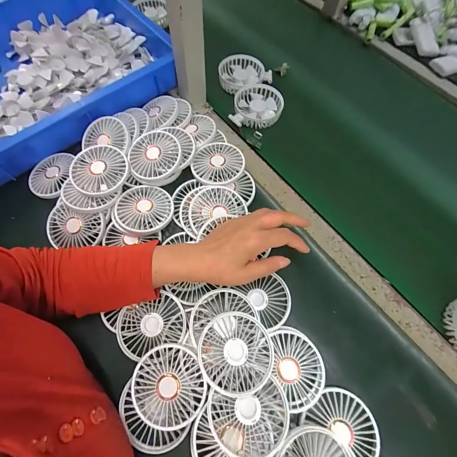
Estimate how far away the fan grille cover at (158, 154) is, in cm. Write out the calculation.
Endpoints: (155, 130), (155, 186)
Actual size ≈ 9.1 cm
Size in pixels = 186 − 130 = 56 px
Focal length ≈ 270 px
Distance from the camera = focal length × actual size ÷ size in pixels = 270 × 9.1 ÷ 56 = 43.9 cm
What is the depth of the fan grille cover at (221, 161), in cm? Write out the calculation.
Endpoints: (190, 164), (245, 163)
Actual size ≈ 9.3 cm
Size in pixels = √((245 − 190)² + (164 − 163)²) = 55 px
Distance from the camera = focal length × actual size ÷ size in pixels = 270 × 9.3 ÷ 55 = 45.7 cm
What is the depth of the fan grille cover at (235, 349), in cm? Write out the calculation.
Endpoints: (235, 311), (235, 397)
Actual size ≈ 10.6 cm
Size in pixels = 397 − 311 = 86 px
Distance from the camera = focal length × actual size ÷ size in pixels = 270 × 10.6 ÷ 86 = 33.3 cm
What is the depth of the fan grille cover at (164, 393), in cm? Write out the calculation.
Endpoints: (169, 344), (169, 431)
Actual size ≈ 10.5 cm
Size in pixels = 431 − 344 = 87 px
Distance from the camera = focal length × actual size ÷ size in pixels = 270 × 10.5 ÷ 87 = 32.6 cm
